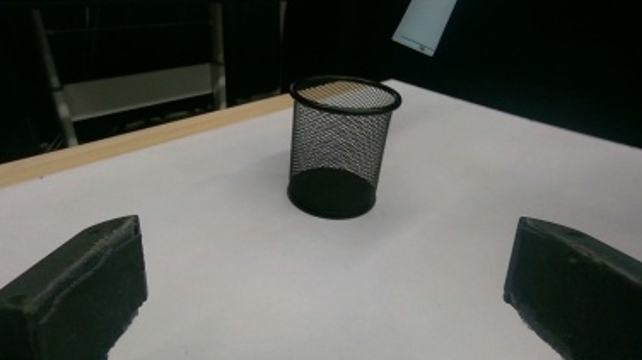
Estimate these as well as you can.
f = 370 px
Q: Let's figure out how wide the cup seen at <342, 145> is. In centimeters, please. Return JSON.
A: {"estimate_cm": 7.6}
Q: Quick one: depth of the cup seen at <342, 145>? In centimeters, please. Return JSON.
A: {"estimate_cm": 28.5}
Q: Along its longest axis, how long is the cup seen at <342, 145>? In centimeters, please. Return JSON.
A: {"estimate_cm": 12.8}
